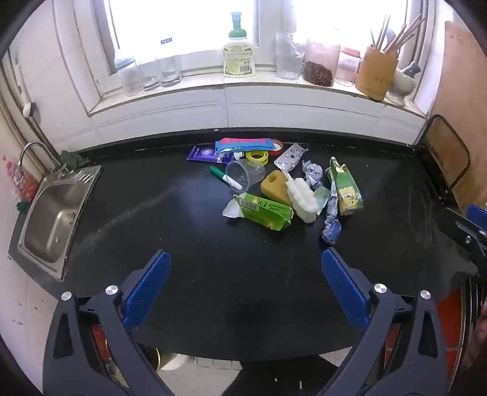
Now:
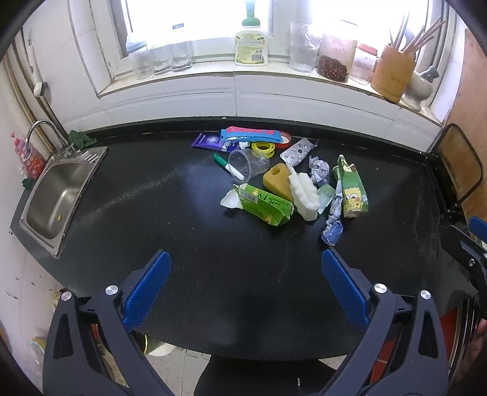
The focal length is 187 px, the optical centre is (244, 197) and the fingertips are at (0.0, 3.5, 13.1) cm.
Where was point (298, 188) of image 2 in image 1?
[296, 193]
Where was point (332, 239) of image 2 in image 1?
[332, 237]
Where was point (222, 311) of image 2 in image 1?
[228, 317]
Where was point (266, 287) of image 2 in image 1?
[273, 290]
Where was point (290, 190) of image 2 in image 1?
[288, 195]
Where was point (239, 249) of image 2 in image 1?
[245, 257]
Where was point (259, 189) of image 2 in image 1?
[258, 197]
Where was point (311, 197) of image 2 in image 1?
[309, 201]
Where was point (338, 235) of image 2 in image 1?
[337, 233]
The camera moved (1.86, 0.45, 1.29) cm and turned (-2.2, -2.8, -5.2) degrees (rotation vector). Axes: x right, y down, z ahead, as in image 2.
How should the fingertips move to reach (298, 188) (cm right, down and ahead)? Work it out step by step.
Same point in image 1: (296, 193)
Lens distortion: small
Corrected for the turn = (296, 193) rotated by (2.2, 2.8, 5.2) degrees = (307, 191)
Parallax in x = 307 − 298 = 9 px, too small to triangulate
Depth ≈ 30.1 cm
Right of the camera ≈ 9.0 cm
Down from the camera ≈ -1.5 cm
From the fingertips = (right, down, depth) − fingertips = (9.0, -1.5, 30.1) − (0.0, 3.5, 13.1) = (9.0, -5.0, 17.0) cm
Between the fingers? no
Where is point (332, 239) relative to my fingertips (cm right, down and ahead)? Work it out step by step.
Same point in image 1: (332, 237)
Lens distortion: too large to triangulate
Depth ≈ 29.5 cm
Right of the camera ≈ 15.5 cm
Down from the camera ≈ 7.3 cm
From the fingertips = (right, down, depth) − fingertips = (15.5, 7.3, 29.5) − (0.0, 3.5, 13.1) = (15.5, 3.8, 16.4) cm
Between the fingers? no
